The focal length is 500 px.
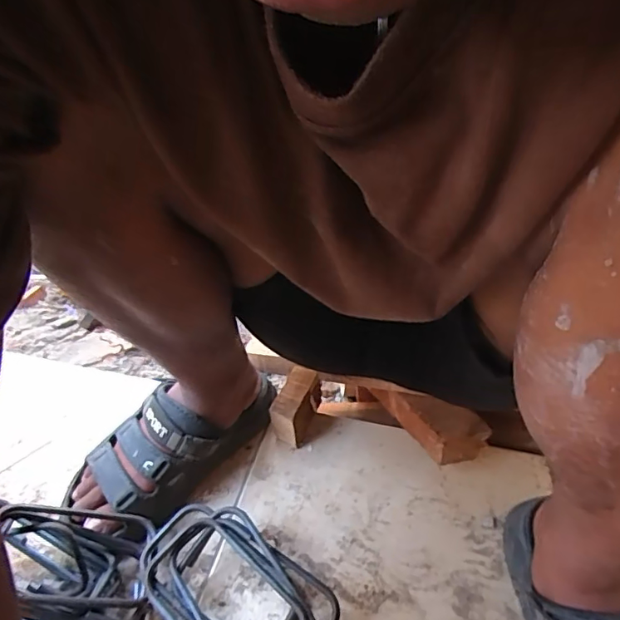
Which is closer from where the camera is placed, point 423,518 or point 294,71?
point 294,71

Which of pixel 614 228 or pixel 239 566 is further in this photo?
pixel 239 566

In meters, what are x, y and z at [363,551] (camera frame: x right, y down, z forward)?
(0.052, 0.236, 0.485)

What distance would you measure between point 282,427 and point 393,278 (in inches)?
13.72

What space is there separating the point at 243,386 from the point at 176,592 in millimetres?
204

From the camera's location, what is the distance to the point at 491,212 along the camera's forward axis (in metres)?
0.20

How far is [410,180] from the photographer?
0.20 m

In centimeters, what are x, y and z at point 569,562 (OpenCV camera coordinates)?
(18.9, 18.4, 36.1)

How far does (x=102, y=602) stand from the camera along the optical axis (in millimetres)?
413

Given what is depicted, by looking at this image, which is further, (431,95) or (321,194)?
(321,194)

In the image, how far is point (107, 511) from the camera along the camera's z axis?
0.49 m

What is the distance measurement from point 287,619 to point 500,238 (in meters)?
0.40

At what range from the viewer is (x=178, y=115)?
18.3 centimetres

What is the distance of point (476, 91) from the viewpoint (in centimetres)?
17.2

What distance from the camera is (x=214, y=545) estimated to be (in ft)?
1.63

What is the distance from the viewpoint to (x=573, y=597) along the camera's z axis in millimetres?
369

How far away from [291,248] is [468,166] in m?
0.09

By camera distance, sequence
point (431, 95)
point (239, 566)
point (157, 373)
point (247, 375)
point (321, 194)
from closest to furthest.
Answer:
point (431, 95), point (321, 194), point (239, 566), point (247, 375), point (157, 373)

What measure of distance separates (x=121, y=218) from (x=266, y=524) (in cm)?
37.6

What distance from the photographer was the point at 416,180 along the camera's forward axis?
0.20 meters

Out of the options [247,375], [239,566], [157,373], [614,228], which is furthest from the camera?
[157,373]

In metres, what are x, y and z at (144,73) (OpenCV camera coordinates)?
(-0.056, -0.080, 0.168)

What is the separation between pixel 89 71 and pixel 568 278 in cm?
17.9
